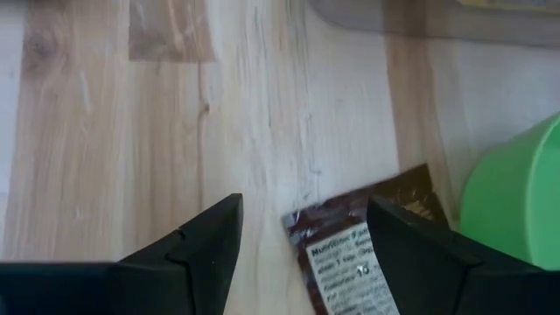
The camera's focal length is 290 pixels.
<question>To tow the green bowl at (510, 208) toward the nearer side edge of the picture, do you pull it right?
Options: yes | no</question>
<answer>yes</answer>
<question>Hit the green bowl at (510, 208) from its right side, as seen in the image: would it move toward the picture's middle?
Options: yes | no</question>
<answer>yes</answer>
